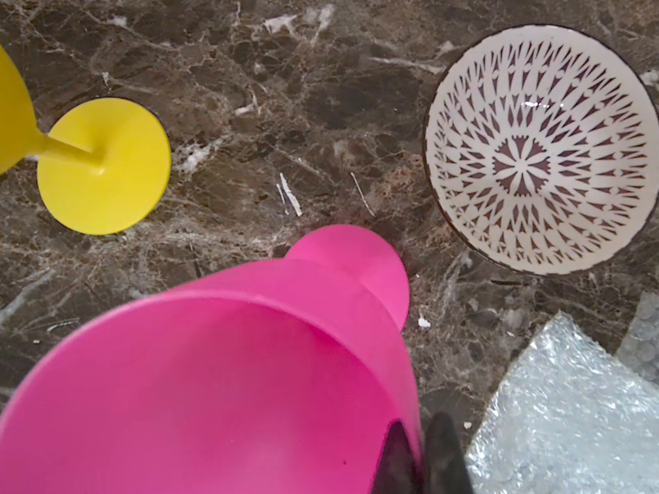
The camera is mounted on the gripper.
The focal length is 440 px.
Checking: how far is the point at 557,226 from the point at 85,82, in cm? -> 28.5 centimeters
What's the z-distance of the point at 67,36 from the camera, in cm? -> 29.2 centimeters
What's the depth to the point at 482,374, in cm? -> 24.4 centimeters
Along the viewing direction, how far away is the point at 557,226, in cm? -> 21.5 centimeters
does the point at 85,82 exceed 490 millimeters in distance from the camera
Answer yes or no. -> no
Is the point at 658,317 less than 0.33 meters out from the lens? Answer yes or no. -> yes
